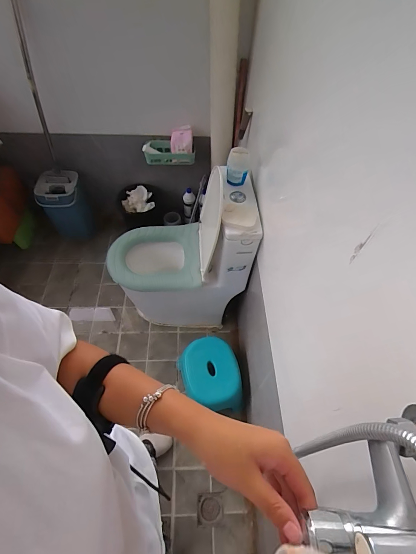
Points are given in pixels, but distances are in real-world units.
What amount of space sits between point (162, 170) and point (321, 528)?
1.733 m

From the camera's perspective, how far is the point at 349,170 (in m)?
1.014

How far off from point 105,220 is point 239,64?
3.613 ft

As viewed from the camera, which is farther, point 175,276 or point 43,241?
point 43,241

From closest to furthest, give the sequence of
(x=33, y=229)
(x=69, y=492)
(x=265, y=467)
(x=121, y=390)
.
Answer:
(x=69, y=492), (x=265, y=467), (x=121, y=390), (x=33, y=229)

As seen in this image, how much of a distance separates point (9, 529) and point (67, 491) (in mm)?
38

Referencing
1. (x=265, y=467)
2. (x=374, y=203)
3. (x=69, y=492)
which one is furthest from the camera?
(x=374, y=203)

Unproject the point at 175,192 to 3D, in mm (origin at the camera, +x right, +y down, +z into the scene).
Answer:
(-200, -528, 1853)

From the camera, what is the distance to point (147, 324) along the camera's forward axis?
156.5cm

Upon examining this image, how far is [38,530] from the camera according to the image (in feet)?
0.636

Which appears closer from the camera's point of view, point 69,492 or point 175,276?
point 69,492

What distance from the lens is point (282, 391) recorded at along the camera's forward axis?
2.723 ft

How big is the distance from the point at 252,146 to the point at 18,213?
1341 millimetres

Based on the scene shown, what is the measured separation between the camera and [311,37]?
1.094m

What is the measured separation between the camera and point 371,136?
1018mm

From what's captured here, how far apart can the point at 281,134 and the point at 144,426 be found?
1.217 m

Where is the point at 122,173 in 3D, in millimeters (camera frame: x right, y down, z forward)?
(-490, -594, 1713)

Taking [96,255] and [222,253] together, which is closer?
[222,253]

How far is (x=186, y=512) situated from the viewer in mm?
1136

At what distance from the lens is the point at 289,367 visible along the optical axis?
843 mm

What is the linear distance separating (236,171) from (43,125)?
104.0 centimetres

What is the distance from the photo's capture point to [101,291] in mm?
1644

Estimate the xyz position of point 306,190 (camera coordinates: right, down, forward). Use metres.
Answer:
(0.357, -0.315, 1.081)
